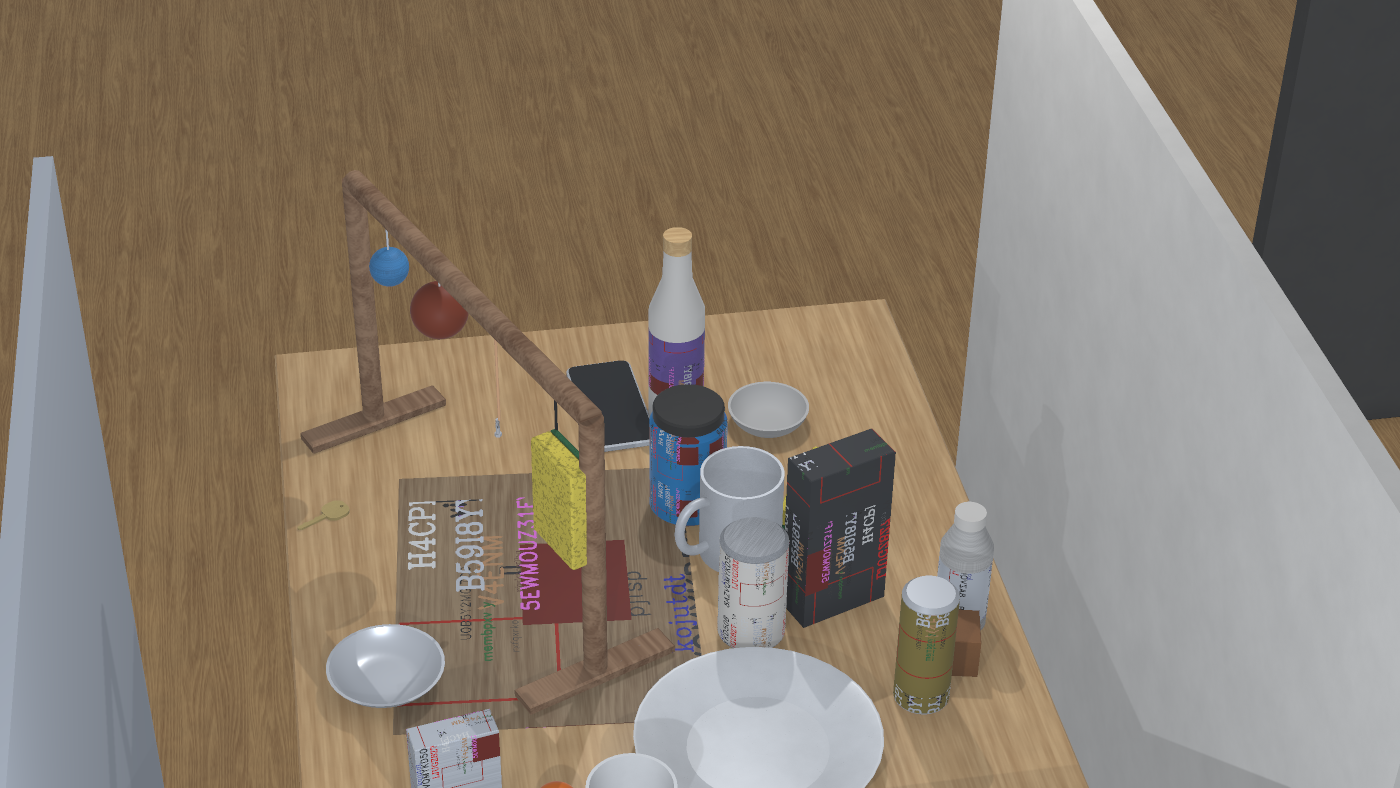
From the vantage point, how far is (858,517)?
89.49 inches

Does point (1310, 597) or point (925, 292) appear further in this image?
point (925, 292)

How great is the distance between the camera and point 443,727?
2.090m

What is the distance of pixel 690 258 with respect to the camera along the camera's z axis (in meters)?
2.468

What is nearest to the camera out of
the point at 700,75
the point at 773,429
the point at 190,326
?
the point at 773,429

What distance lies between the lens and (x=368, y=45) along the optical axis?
509.9 centimetres

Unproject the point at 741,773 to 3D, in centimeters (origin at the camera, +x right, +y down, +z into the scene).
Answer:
(3.8, 34.5, 216.0)

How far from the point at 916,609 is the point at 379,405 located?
0.694 m

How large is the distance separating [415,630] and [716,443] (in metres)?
0.355

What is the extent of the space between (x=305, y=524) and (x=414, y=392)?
232 mm

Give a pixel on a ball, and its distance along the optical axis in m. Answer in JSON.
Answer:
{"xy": [389, 266], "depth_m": 2.357}

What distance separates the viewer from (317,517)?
2442mm

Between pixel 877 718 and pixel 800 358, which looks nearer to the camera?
pixel 877 718

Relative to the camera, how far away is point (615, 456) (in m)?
2.533

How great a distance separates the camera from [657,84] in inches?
196.17

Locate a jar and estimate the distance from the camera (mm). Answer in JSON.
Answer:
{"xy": [682, 446], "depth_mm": 2371}

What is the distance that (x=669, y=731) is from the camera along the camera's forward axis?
2.193m

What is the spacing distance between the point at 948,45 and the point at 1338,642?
3.421 meters

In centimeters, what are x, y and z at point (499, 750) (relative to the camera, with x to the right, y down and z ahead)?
(-17.8, 31.6, 210.4)
